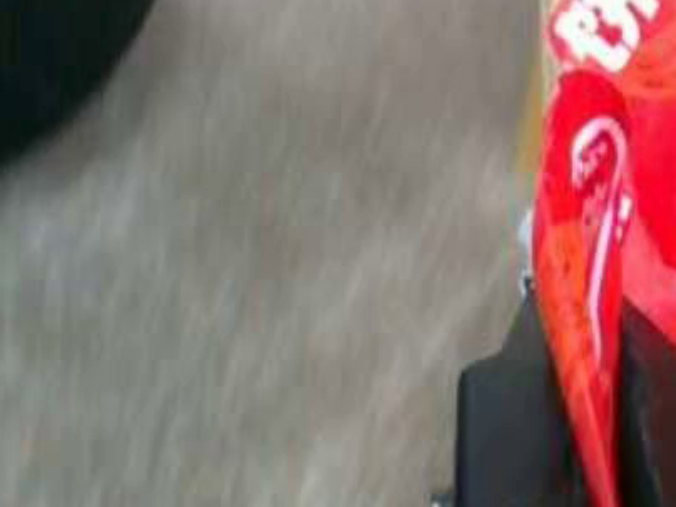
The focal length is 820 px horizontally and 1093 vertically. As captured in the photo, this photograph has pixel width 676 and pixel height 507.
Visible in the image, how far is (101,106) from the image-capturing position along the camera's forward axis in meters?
0.39

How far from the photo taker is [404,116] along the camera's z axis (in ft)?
1.32

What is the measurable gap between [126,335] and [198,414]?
0.04 m

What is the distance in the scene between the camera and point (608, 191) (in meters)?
0.12

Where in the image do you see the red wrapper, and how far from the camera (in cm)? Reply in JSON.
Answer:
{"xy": [671, 30], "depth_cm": 11.9}

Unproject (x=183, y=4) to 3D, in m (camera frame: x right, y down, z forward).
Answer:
(-0.074, -0.092, 0.436)

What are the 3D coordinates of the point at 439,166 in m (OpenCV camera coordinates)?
(0.048, -0.031, 0.383)

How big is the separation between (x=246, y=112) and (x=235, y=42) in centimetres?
4.1

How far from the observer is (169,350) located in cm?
31.4

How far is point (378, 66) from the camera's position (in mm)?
424

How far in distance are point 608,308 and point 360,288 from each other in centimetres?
22.5

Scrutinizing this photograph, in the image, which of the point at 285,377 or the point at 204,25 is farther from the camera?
the point at 204,25

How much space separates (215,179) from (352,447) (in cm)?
12.1

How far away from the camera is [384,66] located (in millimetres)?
424

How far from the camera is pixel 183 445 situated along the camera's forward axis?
0.29 m

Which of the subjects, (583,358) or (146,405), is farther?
(146,405)

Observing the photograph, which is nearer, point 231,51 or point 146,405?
point 146,405

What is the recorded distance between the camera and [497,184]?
37.9cm
